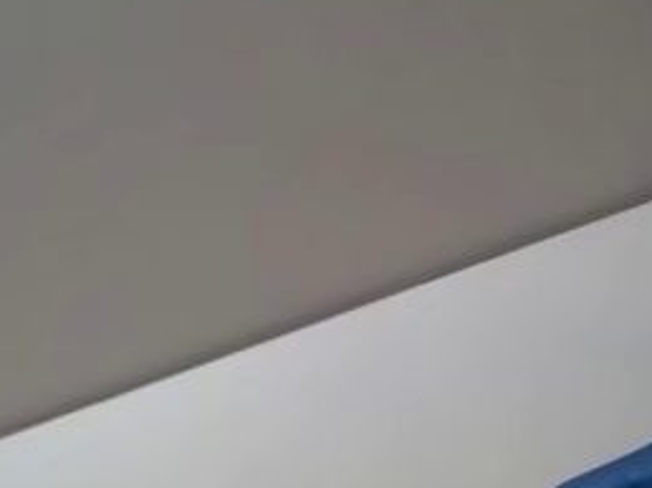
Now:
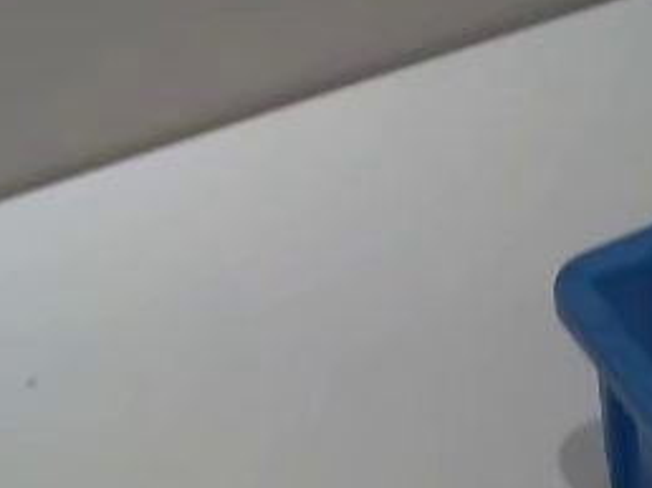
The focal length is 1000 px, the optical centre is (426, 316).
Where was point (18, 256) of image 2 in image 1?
[109, 456]
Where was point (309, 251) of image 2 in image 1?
[356, 453]
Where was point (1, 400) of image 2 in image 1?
out of view
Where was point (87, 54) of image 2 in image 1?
[171, 278]
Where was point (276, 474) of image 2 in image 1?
out of view
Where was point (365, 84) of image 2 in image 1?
[412, 291]
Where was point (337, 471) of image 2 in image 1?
out of view
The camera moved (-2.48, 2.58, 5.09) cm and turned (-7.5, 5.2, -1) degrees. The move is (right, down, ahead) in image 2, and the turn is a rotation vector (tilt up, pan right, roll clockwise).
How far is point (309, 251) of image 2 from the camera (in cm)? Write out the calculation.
In image 1: (356, 453)
Lens distortion: small
Without the rotation = (356, 453) rotated by (7.5, -5.2, 1) degrees = (264, 320)
Parallax in y = 320 - 251 = 69 px
Pixels from centre = 320 - 316 = 4 px
Depth = (focal length × move down - pixels from centre × move ahead) / parallax = (1000 × 2.58 - 4 × 5.09) / 69 = (2580 - 20.36) / 69 = 2559.64 / 69 = 37.1 cm
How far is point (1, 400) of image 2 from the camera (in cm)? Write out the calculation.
In image 1: out of view, so can't triangulate
Estimated depth ≈ 32.4 cm
